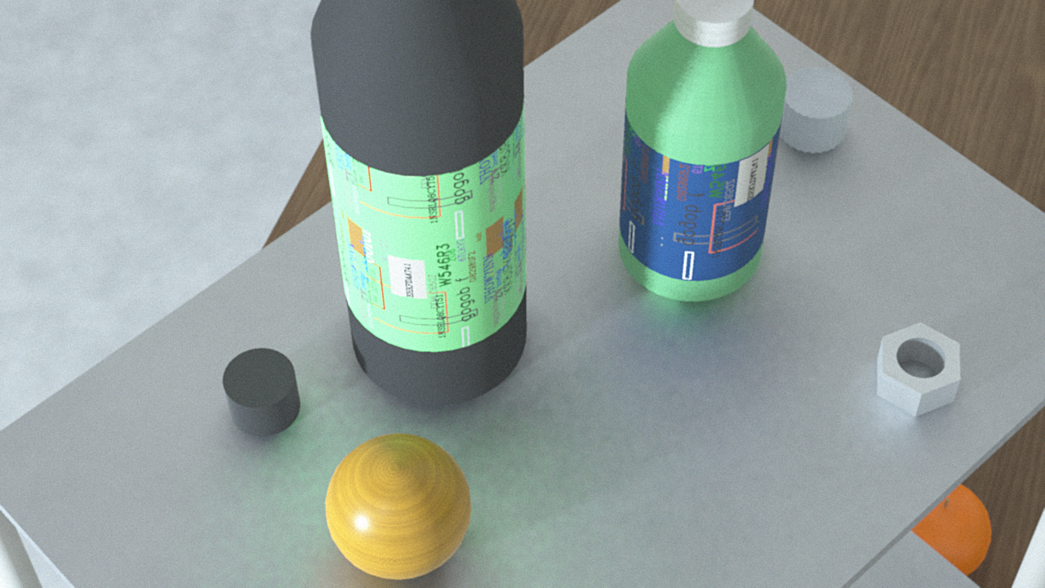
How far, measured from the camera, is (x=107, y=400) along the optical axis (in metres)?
0.82

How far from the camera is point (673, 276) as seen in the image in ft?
2.73

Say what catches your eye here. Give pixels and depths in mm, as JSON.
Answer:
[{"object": "bottle", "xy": [700, 151], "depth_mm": 764}, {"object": "ball", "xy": [398, 506], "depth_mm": 723}]

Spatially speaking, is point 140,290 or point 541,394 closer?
point 541,394

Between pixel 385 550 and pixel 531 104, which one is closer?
pixel 385 550

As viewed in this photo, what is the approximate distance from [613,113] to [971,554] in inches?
25.50

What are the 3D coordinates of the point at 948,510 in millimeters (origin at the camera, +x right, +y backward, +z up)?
(314, -1419, -159)

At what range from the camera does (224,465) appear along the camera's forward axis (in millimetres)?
796

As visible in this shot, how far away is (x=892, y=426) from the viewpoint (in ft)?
2.64

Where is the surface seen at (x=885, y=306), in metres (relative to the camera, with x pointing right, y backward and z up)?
(0.159, -0.841, -0.006)

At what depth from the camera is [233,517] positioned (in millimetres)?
781

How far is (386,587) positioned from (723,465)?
0.485 ft

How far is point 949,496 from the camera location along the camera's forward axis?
1.43 m

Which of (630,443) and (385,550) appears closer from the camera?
(385,550)

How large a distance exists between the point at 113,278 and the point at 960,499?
1339mm

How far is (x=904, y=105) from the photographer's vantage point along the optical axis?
5.758 feet

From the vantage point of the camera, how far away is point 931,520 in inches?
55.76

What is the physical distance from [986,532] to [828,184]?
2.048 feet
